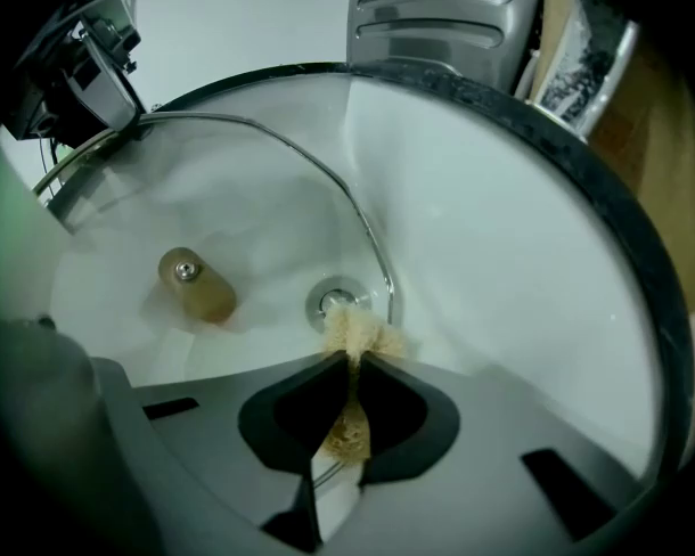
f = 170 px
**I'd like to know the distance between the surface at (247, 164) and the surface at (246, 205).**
Around 5.3 cm

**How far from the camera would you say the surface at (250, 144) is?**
Around 15.4 cm

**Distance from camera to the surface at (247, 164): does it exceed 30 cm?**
No

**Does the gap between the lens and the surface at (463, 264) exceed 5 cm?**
Yes

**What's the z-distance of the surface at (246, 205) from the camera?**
Around 16.2 cm

